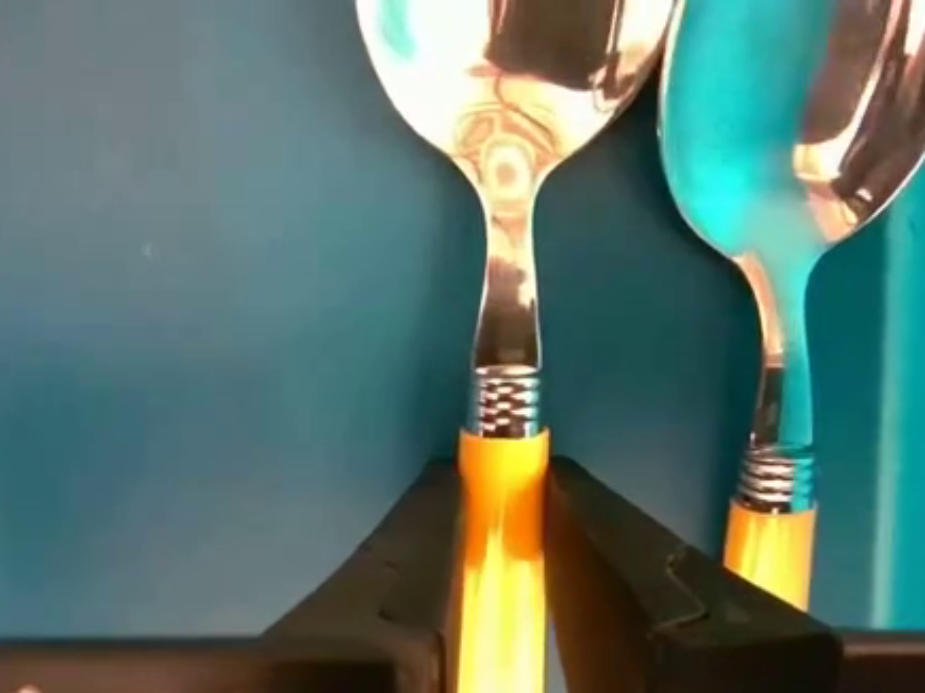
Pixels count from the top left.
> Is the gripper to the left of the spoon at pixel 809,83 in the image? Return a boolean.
true
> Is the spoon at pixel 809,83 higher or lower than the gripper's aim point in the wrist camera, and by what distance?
0.06 m up
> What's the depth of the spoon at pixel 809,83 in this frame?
0.09 m
